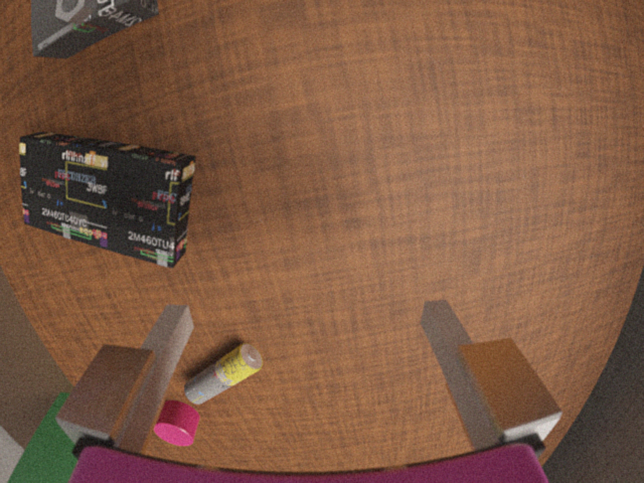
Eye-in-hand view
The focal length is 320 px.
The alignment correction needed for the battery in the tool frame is fifty-nine millimetres left and ninety-one millimetres down.
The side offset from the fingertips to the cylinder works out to one hundred fourteen millimetres left.
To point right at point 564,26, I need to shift one hundred sixty millimetres right and one hundred forty-four millimetres up.
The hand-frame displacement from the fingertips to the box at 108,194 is one hundred six millimetres left, thirty-six millimetres up and fifty millimetres forward.
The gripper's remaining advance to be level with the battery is fifty-four millimetres.
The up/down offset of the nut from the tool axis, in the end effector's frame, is one hundred thirty millimetres up.
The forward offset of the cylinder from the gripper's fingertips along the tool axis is fifty millimetres.
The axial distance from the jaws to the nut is thirty-one millimetres.
